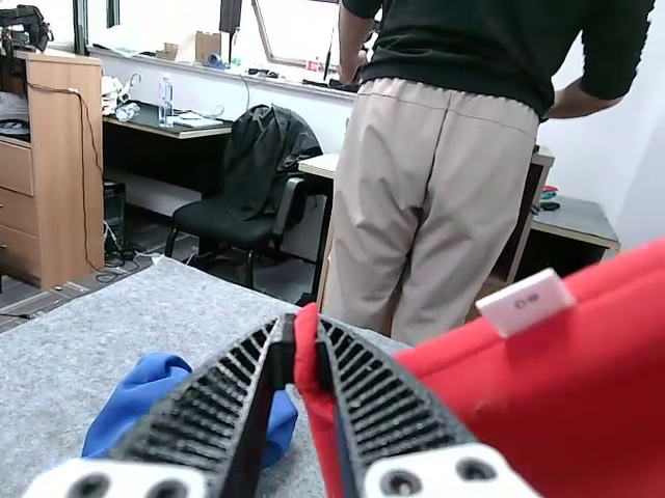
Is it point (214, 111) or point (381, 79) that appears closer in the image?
point (381, 79)

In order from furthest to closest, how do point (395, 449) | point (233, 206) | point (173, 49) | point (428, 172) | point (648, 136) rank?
point (173, 49), point (233, 206), point (648, 136), point (428, 172), point (395, 449)

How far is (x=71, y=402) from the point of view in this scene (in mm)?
442

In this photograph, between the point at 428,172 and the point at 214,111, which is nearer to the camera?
the point at 428,172

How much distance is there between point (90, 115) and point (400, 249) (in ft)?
4.632

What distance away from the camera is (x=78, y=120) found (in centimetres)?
170.4

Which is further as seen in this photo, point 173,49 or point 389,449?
point 173,49

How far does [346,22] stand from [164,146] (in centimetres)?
165.4

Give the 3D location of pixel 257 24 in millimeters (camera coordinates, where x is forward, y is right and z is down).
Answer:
(2193, -291, -1012)

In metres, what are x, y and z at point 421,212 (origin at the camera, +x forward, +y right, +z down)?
(0.836, 0.179, -0.055)

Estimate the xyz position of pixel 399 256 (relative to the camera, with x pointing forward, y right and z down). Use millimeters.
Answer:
(874, 147, 25)

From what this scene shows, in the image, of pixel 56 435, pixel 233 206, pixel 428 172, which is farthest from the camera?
pixel 233 206

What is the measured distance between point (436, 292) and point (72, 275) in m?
1.559

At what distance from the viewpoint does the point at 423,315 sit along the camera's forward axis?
0.885m

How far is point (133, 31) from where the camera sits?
8.011ft

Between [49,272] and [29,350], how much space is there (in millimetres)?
1443

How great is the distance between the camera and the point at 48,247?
1746 millimetres

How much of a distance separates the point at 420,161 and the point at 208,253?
1.398 metres

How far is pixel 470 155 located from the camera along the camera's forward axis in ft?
2.479

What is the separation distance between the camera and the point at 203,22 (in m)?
2.297

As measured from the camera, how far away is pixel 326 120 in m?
2.075

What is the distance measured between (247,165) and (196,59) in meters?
0.787

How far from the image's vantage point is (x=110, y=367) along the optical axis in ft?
1.614
